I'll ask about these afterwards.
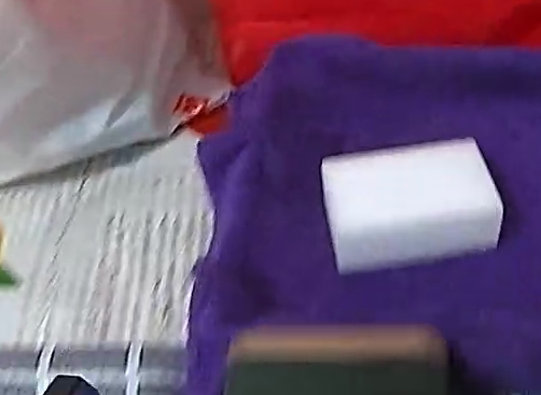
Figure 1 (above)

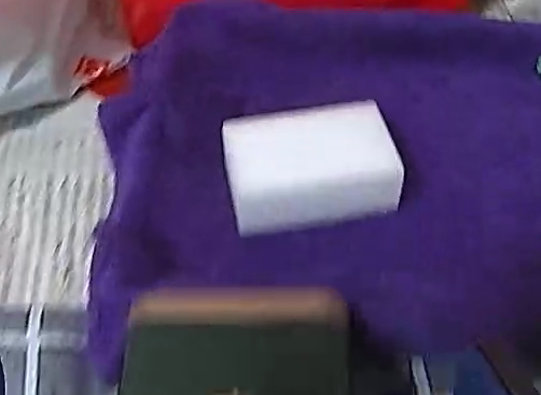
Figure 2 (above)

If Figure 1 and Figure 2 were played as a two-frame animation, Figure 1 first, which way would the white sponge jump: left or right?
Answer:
left
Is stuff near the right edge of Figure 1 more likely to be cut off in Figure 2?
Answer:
no
